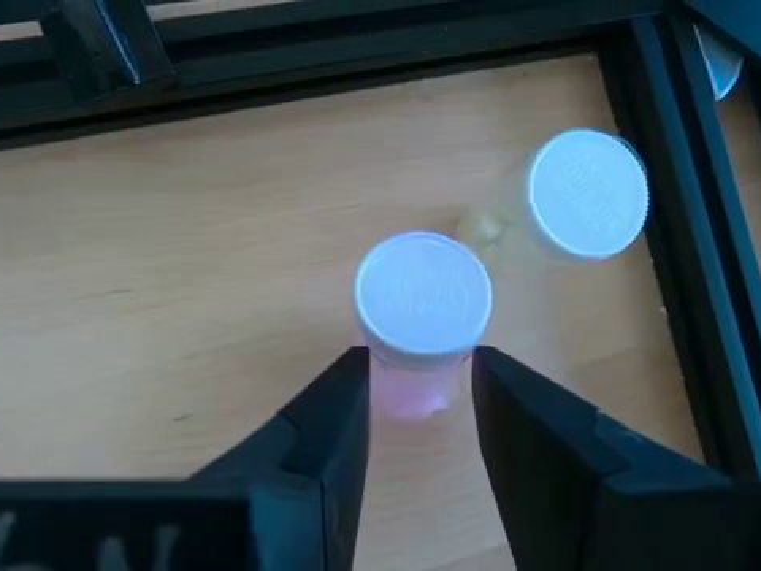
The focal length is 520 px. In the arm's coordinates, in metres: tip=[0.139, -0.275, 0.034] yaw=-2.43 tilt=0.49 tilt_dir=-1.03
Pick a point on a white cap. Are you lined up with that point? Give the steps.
White cap: at (424, 287)
Spot straight below the gripper: (430, 370)
Error right in the image ≈ -0.004 m
Error up in the image ≈ 0.017 m
Image right, in the arm's axes = (cos(yaw), sin(yaw)) = (cos(-2.43), sin(-2.43)) = (-0.757, -0.653)
Image up, in the arm's axes = (-sin(yaw), cos(yaw)) = (0.653, -0.757)
Move = error right × image right + error up × image up = -0.004 × (-0.757, -0.653) + 0.017 × (0.653, -0.757) = (0.014, -0.010) m
New position = tip + move = (0.139, -0.275) + (0.014, -0.010) = (0.153, -0.285) m
Length of the move = √(0.014² + (-0.010)²) = 0.017 m
Lined up (within 0.02 m)? 0.017 < 0.02, so yes
